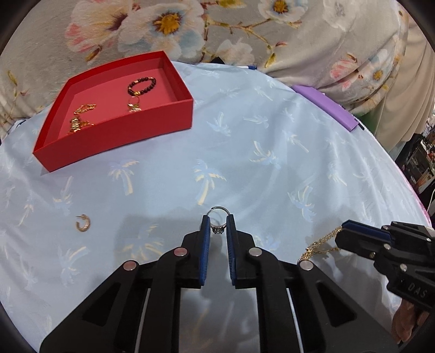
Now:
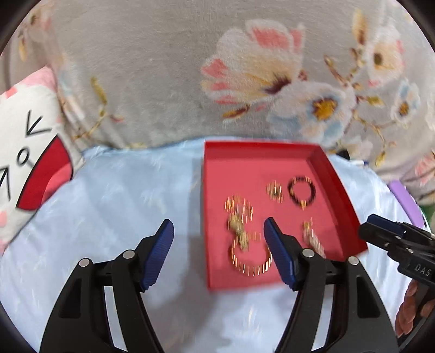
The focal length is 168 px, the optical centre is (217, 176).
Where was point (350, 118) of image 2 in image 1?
[204, 24]
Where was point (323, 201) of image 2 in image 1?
[164, 90]
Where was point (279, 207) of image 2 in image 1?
[113, 101]
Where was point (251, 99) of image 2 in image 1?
[101, 40]
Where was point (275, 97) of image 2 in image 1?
[118, 30]
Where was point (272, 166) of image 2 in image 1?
[120, 80]
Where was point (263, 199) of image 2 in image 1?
[102, 101]
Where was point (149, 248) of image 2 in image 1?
on the gripper
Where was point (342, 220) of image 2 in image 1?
[177, 93]
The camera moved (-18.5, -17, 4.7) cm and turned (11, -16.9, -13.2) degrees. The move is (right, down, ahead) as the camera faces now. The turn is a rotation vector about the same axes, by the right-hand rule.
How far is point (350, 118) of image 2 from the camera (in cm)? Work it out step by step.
In image 1: (204, 24)
Lens distortion: too large to triangulate
Depth by eye ≈ 29.9 cm
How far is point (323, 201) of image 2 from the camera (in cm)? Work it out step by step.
In image 1: (164, 90)
Lens distortion: too large to triangulate
Depth by eye ≈ 27.4 cm
